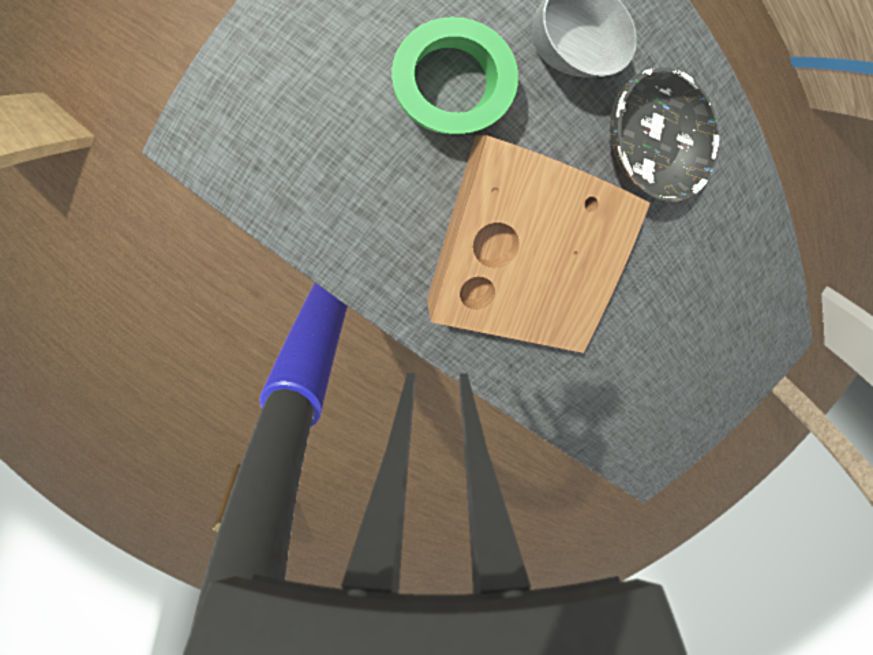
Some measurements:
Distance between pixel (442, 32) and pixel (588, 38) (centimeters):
17.2
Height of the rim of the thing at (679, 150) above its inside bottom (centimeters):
4.4
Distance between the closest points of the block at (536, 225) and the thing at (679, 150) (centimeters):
0.9
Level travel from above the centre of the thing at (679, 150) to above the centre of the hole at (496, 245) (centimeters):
24.4
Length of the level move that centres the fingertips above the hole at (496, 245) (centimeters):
7.7
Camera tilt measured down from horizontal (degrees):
60
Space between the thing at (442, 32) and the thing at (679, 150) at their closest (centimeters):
11.0
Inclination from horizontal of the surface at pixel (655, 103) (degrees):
1
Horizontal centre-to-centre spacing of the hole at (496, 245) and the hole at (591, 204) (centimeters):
10.9
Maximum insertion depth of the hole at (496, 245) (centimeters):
2.5
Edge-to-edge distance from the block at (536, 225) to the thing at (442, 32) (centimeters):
0.8
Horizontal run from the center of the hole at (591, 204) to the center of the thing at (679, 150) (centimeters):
13.7
